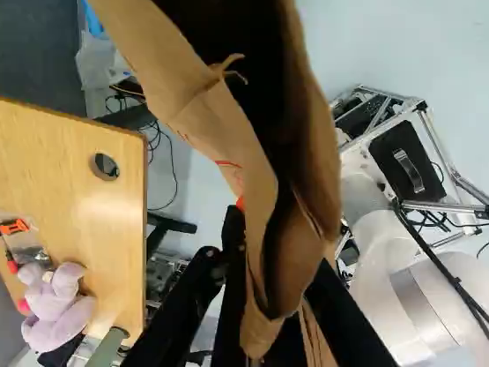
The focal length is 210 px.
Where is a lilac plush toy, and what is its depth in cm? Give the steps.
Pixel: (61, 313)
Edges: (55, 272), (60, 345)
Apparent size = √((60 - 55)² + (345 - 272)²) = 73 px
Real size ≈ 23.0 cm
Distance = focal length × real size / apparent size = 210 × 23.0 / 73 = 66.2 cm
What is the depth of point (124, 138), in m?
0.491
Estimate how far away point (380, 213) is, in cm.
46.5
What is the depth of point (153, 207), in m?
1.499
